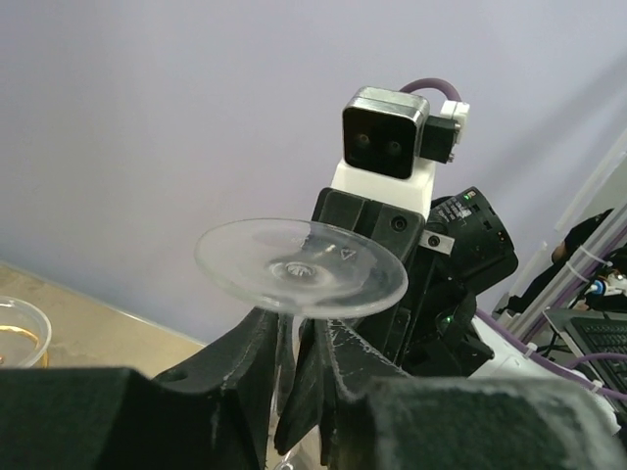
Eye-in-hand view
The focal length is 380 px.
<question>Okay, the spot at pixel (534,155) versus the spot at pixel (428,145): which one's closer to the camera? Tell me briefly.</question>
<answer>That would be the spot at pixel (428,145).</answer>
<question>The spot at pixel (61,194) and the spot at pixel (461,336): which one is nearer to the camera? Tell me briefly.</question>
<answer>The spot at pixel (461,336) is closest.</answer>
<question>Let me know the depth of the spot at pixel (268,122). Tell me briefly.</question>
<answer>Depth: 58.4 centimeters.</answer>
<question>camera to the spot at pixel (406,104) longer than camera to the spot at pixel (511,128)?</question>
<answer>no</answer>
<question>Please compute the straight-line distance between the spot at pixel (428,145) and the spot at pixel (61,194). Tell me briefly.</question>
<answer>Straight line: 66.9 centimeters.</answer>
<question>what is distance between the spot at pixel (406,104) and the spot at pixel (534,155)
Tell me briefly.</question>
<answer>51.4 centimeters</answer>
